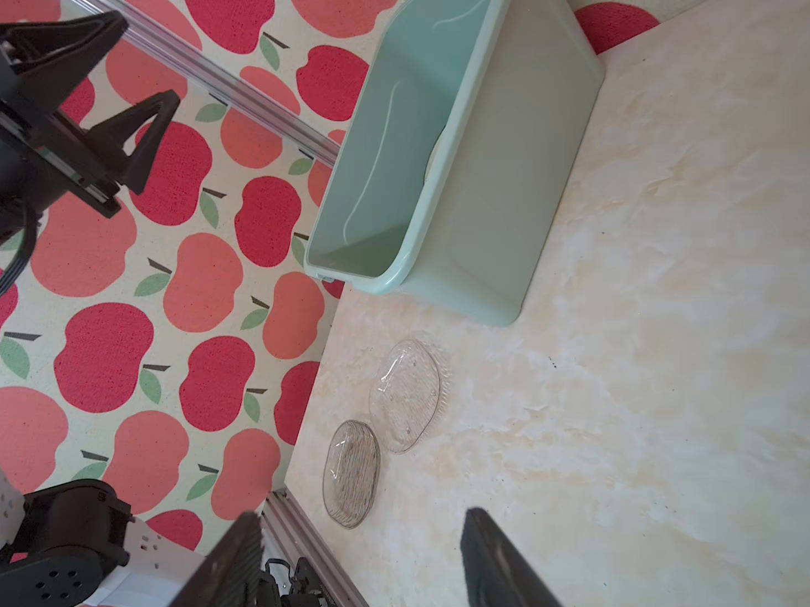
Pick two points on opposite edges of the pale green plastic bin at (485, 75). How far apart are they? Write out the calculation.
Actual size ≈ 29.1 cm
Edge pixels: (356, 109), (565, 182)
Apparent size = √((565 - 356)² + (182 - 109)²) = 221 px
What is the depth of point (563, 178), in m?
0.42
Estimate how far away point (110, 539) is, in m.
0.37
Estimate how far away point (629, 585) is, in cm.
28.3
